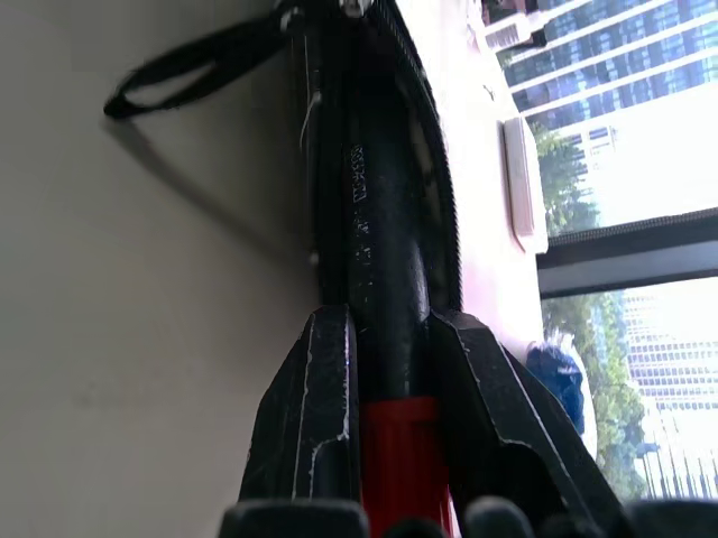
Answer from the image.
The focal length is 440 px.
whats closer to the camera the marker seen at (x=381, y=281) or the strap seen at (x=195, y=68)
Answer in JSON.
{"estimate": "marker"}

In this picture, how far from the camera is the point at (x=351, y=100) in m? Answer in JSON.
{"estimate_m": 0.116}

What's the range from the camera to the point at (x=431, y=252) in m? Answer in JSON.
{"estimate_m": 0.110}

